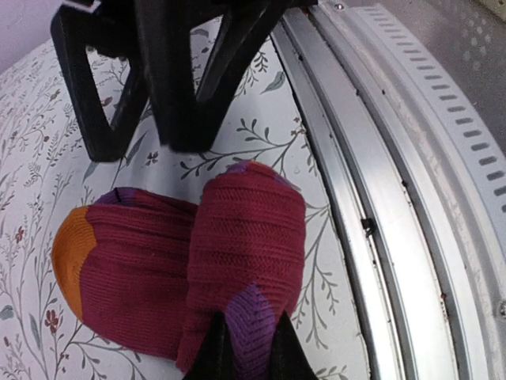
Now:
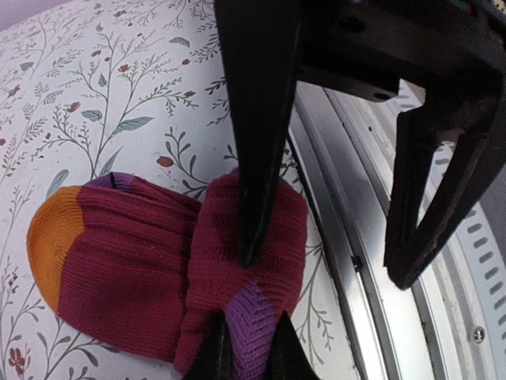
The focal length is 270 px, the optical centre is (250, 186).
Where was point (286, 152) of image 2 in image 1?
[296, 120]
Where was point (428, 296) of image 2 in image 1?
[448, 264]
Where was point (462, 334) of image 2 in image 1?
[485, 307]
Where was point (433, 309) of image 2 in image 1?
[453, 278]
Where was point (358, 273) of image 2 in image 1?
[370, 236]
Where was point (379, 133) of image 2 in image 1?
[392, 95]
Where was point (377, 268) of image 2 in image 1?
[389, 230]
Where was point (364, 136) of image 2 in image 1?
[378, 101]
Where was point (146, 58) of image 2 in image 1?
hidden
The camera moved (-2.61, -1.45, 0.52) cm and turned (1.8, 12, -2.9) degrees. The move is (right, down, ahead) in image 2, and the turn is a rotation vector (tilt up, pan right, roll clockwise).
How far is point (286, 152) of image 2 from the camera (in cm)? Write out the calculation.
Match in image 1: (296, 120)
Lens distortion: small
With the camera's turn undone = (296, 120) rotated by (-1.8, -12, 2.9) degrees = (242, 131)
Disparity in x = 242 - 286 = -44 px
Pixels from centre = 242 - 250 = -8 px
Depth = (focal length * move right - pixels from centre * move ahead) / disparity = (270 * (-2.61) - (-8) * 0.52) / (-44) = (-704.7 - (-4.16)) / (-44) = -700.54 / (-44) = 15.9 cm
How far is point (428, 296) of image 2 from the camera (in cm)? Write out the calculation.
Match in image 1: (448, 264)
Lens distortion: too large to triangulate
Estimated depth ~ 11.8 cm
